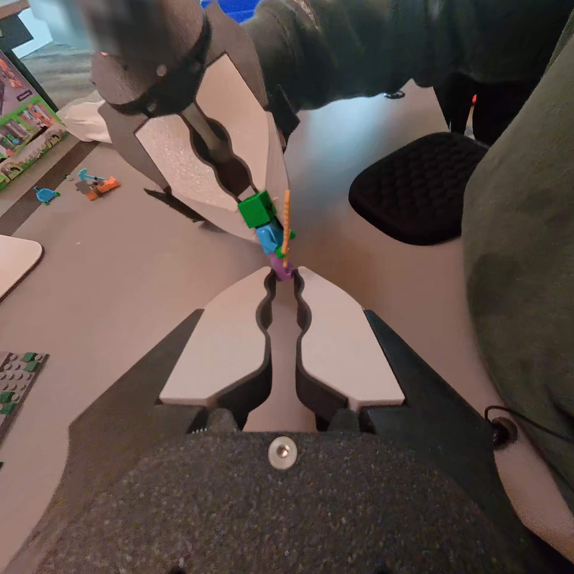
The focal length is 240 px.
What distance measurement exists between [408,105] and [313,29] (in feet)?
0.89

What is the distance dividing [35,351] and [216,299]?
0.788 feet

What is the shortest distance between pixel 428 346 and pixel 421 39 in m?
0.28

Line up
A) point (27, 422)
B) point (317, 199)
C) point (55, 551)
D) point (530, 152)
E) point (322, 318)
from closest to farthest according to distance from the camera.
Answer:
point (55, 551) → point (322, 318) → point (530, 152) → point (27, 422) → point (317, 199)

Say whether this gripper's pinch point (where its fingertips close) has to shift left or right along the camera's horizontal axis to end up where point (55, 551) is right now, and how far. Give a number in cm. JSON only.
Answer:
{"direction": "left", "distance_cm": 3.4}

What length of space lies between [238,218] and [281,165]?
3.4 cm

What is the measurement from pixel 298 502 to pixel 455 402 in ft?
0.16

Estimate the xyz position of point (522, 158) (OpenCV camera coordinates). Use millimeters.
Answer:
(149, -81, 153)

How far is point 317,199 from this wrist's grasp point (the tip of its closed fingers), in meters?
0.18

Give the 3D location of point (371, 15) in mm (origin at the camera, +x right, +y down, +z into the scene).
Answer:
(71, -227, 202)

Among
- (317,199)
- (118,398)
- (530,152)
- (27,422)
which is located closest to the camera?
(118,398)

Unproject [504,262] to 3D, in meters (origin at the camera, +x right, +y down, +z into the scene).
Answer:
(0.140, -0.016, 0.155)

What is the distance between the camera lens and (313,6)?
0.626 ft

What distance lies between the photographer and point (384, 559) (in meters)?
0.04

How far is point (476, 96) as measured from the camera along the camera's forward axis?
71.0 cm

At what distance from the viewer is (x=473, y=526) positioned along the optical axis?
40mm

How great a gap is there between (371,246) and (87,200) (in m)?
0.38

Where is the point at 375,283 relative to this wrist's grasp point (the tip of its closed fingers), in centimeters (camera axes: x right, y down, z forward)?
(8.3, 0.6, 8.0)

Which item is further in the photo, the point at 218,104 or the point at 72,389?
the point at 72,389

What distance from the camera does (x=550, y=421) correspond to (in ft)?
0.45

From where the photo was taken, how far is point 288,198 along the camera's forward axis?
11.2 cm

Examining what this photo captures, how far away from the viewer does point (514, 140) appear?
160 millimetres

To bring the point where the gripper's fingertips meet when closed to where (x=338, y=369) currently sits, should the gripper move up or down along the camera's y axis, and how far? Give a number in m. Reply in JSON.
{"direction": "down", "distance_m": 0.034}

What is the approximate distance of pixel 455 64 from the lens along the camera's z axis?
239 millimetres

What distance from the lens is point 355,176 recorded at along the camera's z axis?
307 millimetres

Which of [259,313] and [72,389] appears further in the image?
[72,389]

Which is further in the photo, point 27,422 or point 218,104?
point 27,422
